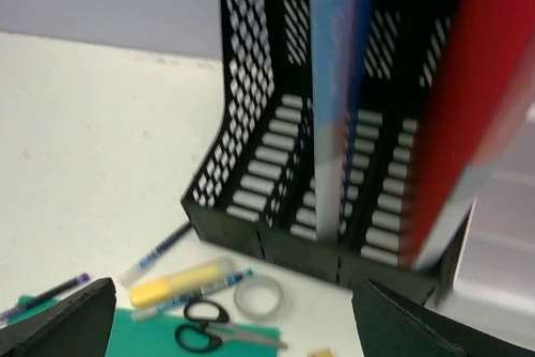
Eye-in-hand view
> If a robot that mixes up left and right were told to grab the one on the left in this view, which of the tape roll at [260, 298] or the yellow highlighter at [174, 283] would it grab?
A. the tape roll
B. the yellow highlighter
A
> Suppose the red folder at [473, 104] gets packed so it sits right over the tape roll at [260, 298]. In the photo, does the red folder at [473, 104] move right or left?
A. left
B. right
A
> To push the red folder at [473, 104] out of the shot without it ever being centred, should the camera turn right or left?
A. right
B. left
B
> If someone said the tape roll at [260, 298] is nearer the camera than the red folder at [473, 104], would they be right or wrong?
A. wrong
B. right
A
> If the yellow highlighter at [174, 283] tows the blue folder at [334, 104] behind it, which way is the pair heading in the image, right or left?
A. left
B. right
A
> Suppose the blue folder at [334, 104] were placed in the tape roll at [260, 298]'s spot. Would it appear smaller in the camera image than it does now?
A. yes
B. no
A
